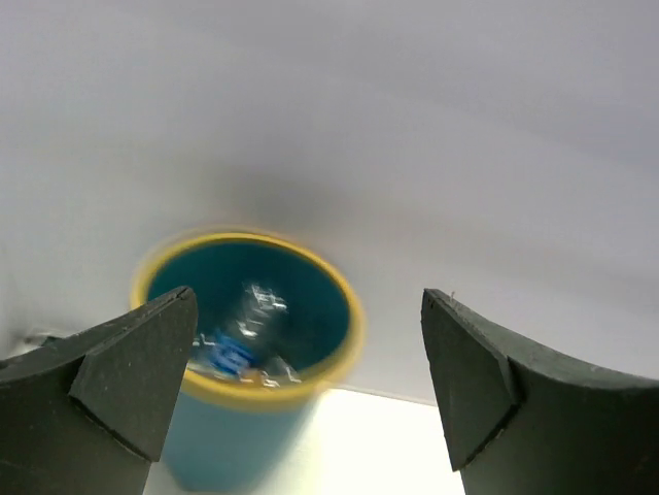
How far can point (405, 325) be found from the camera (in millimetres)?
636

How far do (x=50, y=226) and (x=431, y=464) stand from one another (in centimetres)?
66.2

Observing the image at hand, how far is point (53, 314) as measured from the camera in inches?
24.94

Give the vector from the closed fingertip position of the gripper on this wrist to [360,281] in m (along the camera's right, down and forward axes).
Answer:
(0.062, 0.026, 0.435)

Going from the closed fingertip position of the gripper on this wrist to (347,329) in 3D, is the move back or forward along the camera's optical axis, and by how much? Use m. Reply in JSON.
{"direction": "forward", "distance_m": 0.305}

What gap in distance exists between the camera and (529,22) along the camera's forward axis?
39.2 centimetres

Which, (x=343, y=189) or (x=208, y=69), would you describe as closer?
(x=208, y=69)

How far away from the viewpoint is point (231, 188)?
1.634ft

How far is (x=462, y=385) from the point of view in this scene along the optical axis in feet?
0.34

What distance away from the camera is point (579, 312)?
0.62 meters

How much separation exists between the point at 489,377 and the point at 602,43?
46.3 cm

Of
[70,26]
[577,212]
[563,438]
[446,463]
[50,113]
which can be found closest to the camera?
[563,438]

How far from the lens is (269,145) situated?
46.6 centimetres

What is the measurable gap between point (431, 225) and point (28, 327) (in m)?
0.64

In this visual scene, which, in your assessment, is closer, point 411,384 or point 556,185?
point 556,185

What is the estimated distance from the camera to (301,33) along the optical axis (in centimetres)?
40.0

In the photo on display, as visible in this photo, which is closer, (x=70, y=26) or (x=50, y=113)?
(x=70, y=26)

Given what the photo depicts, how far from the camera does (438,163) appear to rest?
1.562 ft

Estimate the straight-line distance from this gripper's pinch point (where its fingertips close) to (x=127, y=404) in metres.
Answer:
0.07

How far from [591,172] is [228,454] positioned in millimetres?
528

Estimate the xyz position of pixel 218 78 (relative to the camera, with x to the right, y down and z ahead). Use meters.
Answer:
(-0.109, -0.182, 0.424)

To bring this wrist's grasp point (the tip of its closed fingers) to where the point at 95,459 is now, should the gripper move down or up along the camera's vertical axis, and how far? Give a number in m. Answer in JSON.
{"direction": "down", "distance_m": 0.027}

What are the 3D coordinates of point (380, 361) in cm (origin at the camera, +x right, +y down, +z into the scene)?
(10.0, 18.7, 68.8)

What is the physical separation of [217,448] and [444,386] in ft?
1.22

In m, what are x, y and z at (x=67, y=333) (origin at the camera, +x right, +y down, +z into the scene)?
(-0.412, 0.133, 0.649)

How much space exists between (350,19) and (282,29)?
68 millimetres

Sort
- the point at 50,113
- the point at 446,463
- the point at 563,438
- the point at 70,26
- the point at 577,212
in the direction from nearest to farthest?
1. the point at 563,438
2. the point at 70,26
3. the point at 50,113
4. the point at 577,212
5. the point at 446,463
